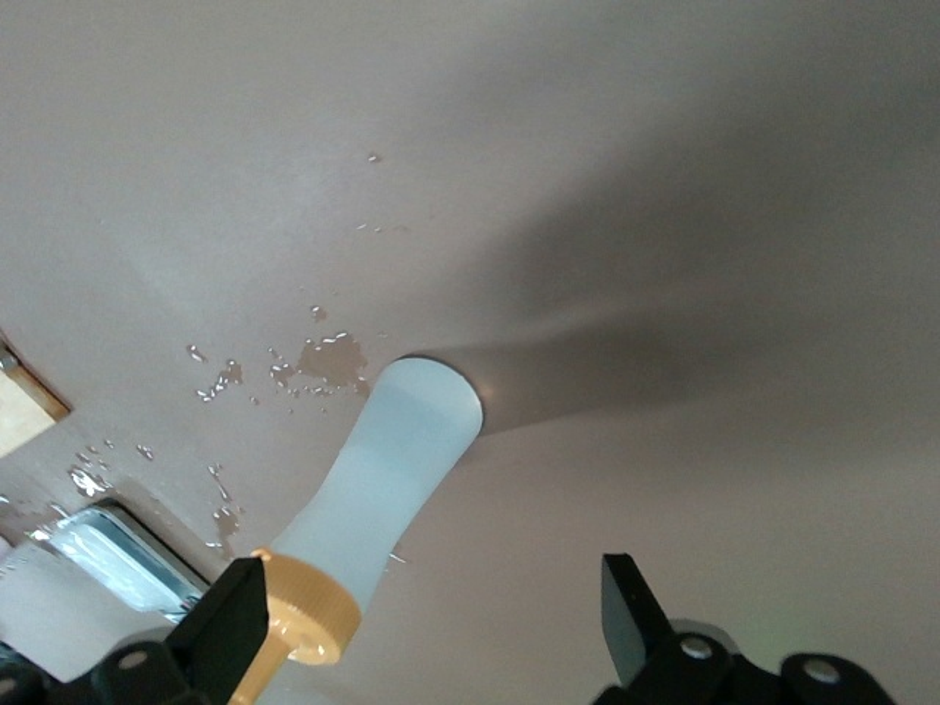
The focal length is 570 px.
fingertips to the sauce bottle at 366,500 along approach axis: 10 centimeters.
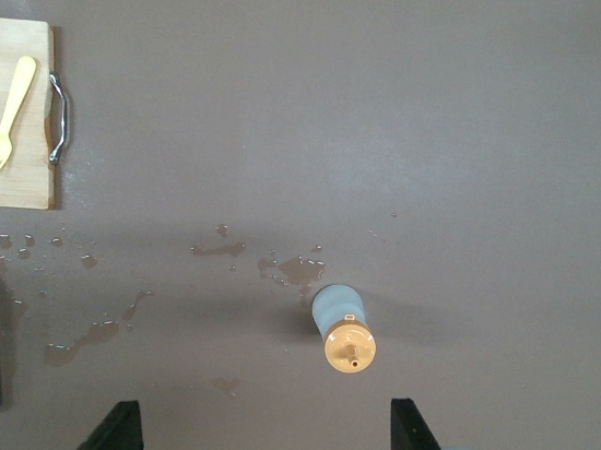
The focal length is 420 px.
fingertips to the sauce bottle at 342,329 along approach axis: 27 centimeters.
